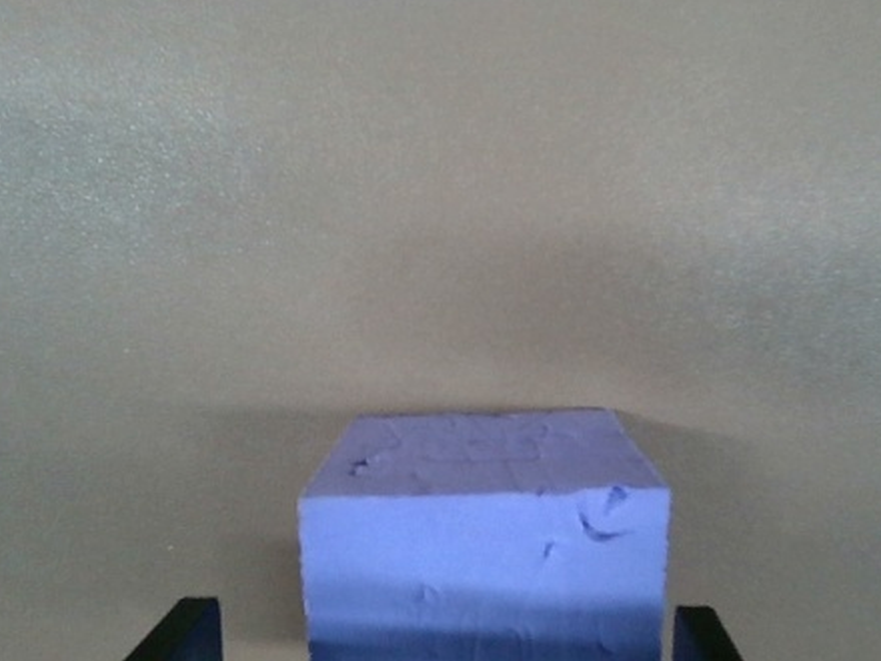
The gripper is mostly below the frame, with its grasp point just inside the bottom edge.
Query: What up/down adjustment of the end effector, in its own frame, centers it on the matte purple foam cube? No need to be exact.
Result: Up by 31 millimetres
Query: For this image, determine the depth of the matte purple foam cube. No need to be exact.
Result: Around 131 millimetres
